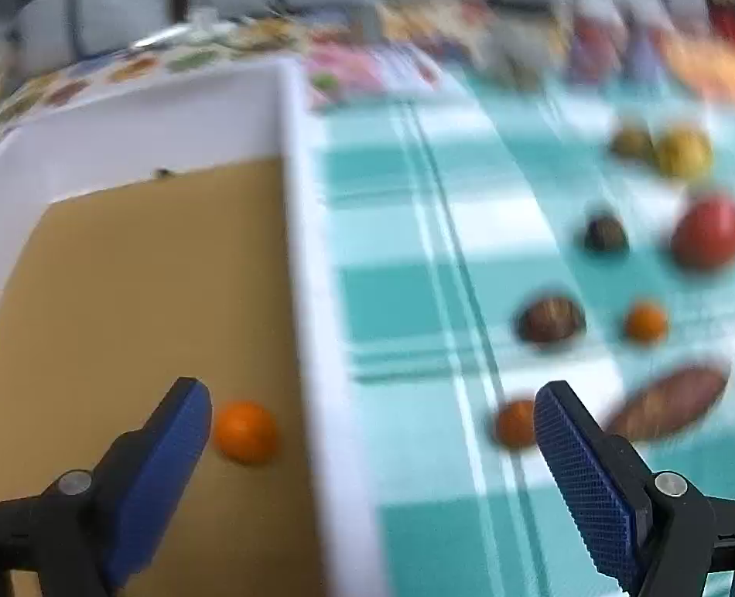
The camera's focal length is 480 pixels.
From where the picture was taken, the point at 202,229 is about 379 millimeters away.
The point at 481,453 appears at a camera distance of 244 millimeters.
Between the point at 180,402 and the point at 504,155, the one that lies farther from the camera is the point at 504,155.
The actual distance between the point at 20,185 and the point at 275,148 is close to 262 millimeters.
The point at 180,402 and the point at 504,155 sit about 414 millimeters from each other.
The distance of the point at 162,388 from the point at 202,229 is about 154 millimeters.
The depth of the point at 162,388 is 277 millimeters.
